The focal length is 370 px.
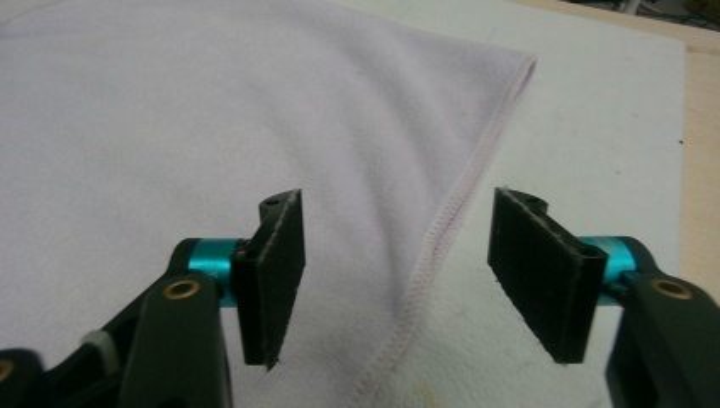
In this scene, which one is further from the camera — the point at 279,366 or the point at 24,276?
the point at 24,276

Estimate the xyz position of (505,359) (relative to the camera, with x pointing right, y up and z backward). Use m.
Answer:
(0.051, -0.055, -0.129)

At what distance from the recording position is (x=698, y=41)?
0.304 meters

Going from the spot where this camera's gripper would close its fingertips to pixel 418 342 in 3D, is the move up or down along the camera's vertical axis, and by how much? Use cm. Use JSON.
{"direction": "down", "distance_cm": 4.4}

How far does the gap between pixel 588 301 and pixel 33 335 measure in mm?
180

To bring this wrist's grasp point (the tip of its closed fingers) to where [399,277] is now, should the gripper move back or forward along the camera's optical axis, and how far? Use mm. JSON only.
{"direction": "forward", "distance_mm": 36}

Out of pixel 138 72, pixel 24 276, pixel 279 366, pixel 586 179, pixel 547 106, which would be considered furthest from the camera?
pixel 138 72

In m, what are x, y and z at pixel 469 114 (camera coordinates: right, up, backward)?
(0.064, 0.051, -0.213)

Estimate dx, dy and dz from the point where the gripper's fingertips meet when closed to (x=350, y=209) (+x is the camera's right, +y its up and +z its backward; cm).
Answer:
(-1.3, 0.4, -5.8)

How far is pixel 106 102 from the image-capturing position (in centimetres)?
22.4

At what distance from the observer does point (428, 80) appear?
9.25 inches

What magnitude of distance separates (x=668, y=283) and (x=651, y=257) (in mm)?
10

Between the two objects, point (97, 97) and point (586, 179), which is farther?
point (97, 97)

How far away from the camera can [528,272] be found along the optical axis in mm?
86

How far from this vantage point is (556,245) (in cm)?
7.7

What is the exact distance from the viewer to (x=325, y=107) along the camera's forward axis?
21.8 cm

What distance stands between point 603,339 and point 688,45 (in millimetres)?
306

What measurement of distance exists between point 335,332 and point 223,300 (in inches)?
2.81

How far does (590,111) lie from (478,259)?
13.1 centimetres

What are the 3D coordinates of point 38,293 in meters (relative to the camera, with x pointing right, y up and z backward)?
(-0.128, -0.036, -0.146)

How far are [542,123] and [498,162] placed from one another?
0.045 m

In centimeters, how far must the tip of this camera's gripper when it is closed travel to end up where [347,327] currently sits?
4.8

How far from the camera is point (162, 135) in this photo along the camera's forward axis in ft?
0.672

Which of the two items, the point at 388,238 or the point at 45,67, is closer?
the point at 388,238

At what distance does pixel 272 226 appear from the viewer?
8.0 cm

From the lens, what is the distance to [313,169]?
0.613 feet

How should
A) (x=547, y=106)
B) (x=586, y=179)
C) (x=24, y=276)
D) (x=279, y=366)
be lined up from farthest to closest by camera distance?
(x=547, y=106), (x=586, y=179), (x=24, y=276), (x=279, y=366)
